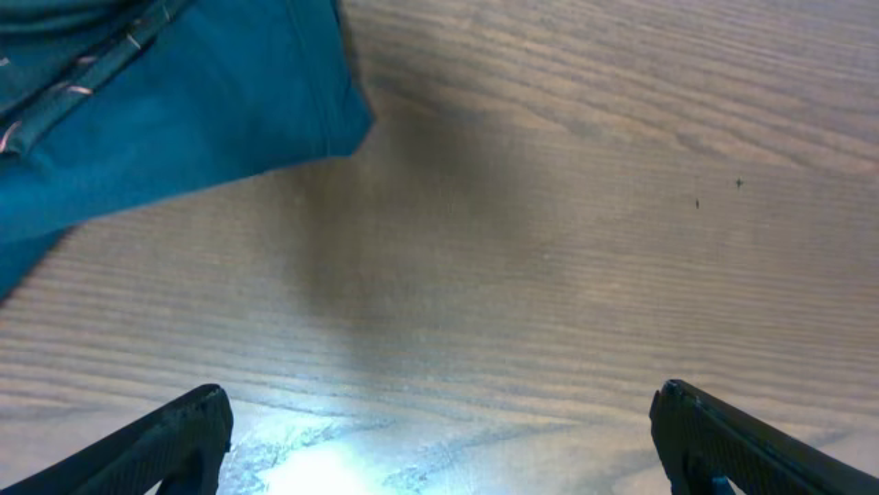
The gap between the jaw tips and the navy cloth seen at (209,102) is about seventeen centimetres.
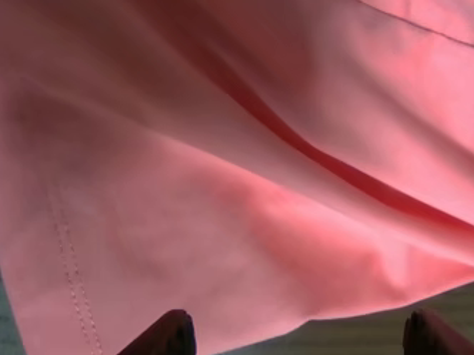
The gap between the jaw tips and the pink cloth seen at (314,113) is about eight centimetres.
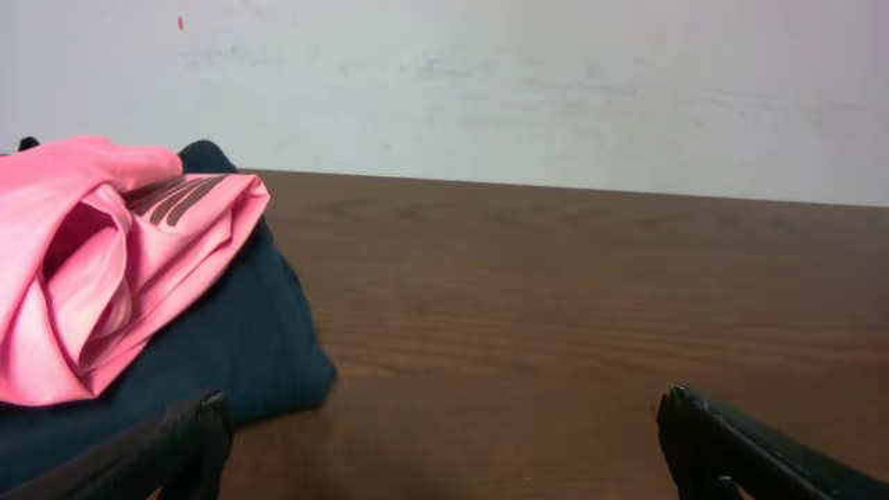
The gap between the jaw tips and the pink cloth seen at (125,231) is about twenty centimetres.
